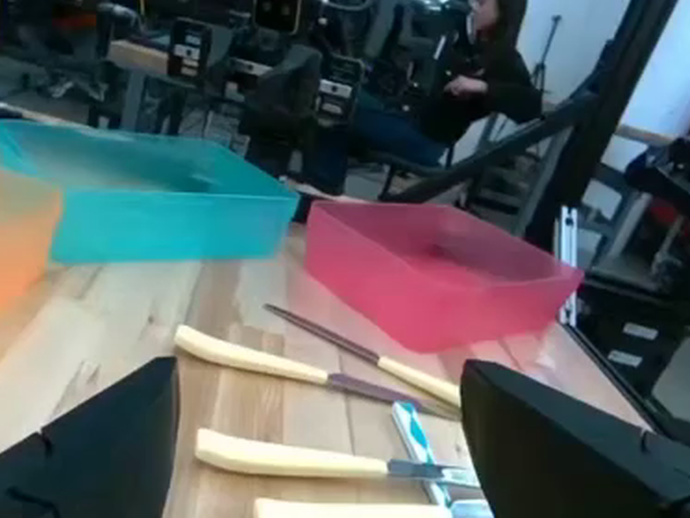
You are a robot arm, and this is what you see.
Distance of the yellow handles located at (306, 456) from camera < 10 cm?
no
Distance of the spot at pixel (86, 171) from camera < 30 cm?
no
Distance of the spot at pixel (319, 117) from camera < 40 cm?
no
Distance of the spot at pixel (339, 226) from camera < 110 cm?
yes
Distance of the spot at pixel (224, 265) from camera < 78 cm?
yes
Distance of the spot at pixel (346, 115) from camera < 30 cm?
no
